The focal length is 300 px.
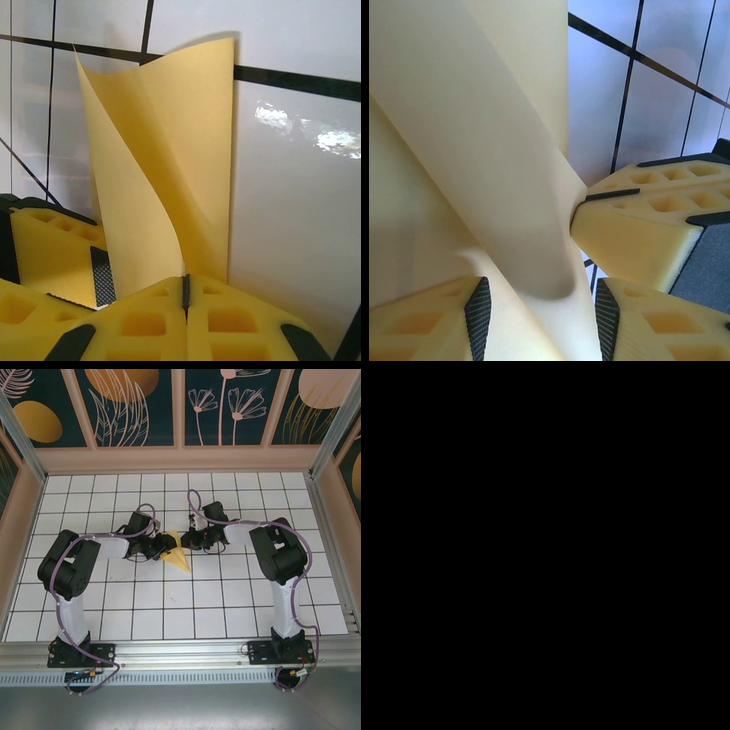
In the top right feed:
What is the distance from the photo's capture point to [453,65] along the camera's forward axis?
6.4cm

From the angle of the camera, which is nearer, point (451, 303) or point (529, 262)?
point (451, 303)

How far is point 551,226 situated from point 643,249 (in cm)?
3.0

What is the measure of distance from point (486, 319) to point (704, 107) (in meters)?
0.23

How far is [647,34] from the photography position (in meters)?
0.14

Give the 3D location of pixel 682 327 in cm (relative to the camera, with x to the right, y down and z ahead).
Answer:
(3.1, 3.5, 7.1)

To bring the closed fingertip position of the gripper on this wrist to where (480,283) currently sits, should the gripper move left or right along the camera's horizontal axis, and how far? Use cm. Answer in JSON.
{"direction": "left", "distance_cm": 1.8}

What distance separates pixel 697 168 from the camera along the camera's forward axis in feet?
0.40

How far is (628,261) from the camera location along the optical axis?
96 millimetres

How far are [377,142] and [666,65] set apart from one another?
15.3cm

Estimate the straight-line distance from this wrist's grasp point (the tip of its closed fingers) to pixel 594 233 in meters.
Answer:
0.03

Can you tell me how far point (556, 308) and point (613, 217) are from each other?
0.05 m

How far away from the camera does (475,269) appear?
0.302 ft

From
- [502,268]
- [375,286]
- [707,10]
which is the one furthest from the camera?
[707,10]

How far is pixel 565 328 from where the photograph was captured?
0.412 ft

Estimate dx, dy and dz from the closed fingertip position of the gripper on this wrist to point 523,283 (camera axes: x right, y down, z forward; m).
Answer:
(-0.007, 0.000, 0.008)

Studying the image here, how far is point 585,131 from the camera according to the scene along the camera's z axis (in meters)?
0.12

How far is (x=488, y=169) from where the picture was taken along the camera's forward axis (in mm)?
77

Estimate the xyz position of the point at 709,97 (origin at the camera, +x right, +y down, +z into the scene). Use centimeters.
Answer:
(12.6, -6.6, 23.9)

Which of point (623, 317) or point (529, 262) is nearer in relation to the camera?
point (623, 317)

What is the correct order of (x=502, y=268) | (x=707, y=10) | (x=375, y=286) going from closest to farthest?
(x=375, y=286)
(x=502, y=268)
(x=707, y=10)

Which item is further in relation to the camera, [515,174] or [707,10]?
[707,10]

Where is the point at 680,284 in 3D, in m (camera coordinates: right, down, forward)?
(0.040, 0.032, 0.092)

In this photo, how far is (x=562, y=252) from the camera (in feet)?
0.35

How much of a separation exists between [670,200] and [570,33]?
6.6 centimetres

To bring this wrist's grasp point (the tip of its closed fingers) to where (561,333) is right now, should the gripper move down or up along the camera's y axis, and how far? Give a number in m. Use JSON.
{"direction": "down", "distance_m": 0.030}
